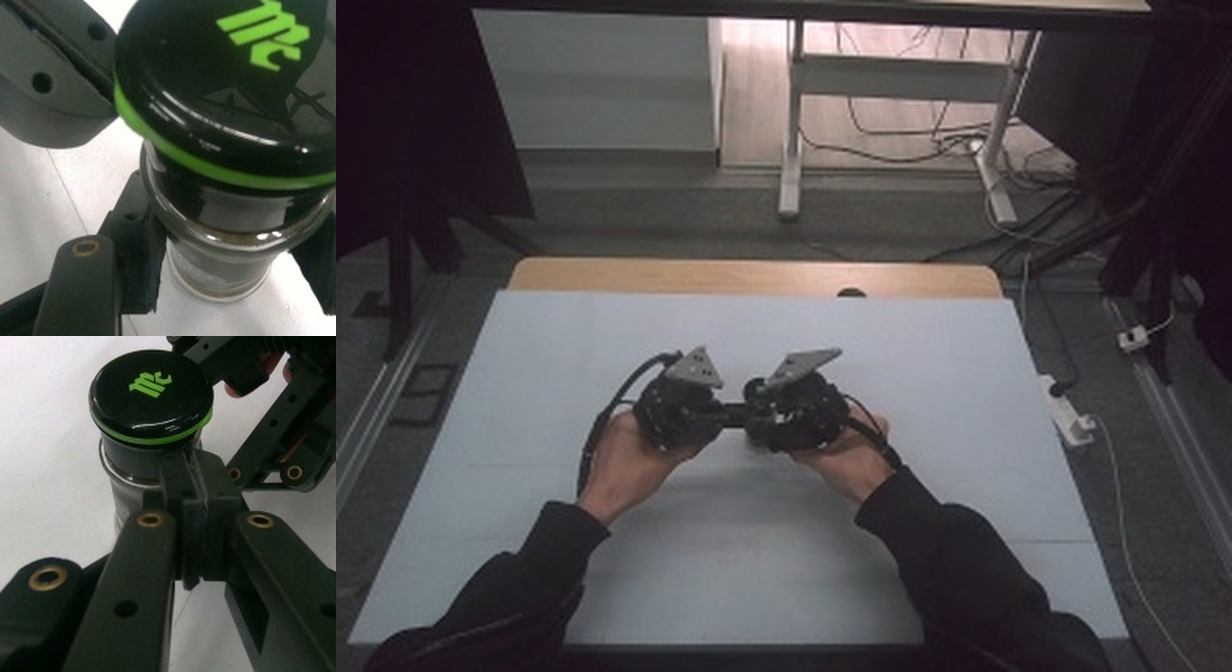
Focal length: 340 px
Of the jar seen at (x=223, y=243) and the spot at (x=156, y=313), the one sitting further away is the spot at (x=156, y=313).
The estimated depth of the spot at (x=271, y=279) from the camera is 13.1 cm.
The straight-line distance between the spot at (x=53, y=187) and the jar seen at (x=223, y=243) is 12.2 cm.
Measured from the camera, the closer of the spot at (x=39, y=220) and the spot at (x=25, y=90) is the spot at (x=25, y=90).
